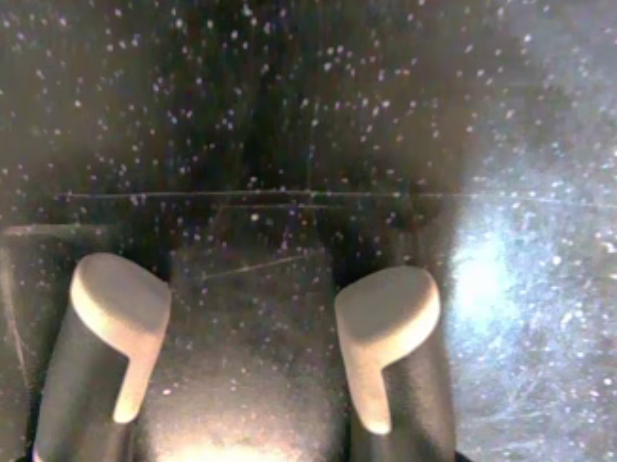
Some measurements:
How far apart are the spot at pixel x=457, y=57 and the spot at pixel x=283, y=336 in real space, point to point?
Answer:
Roughly 0.041 meters.
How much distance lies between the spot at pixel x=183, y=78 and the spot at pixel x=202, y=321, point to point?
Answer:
Estimated: 0.032 meters.
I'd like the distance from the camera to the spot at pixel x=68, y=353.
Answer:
0.072 meters.
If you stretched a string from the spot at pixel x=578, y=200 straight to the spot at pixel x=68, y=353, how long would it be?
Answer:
About 0.067 meters apart.
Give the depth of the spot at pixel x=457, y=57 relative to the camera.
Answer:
The depth is 0.075 meters.
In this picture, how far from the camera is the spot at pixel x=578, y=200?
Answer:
Estimated at 0.084 meters.
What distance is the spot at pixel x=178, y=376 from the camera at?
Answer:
Estimated at 0.084 meters.
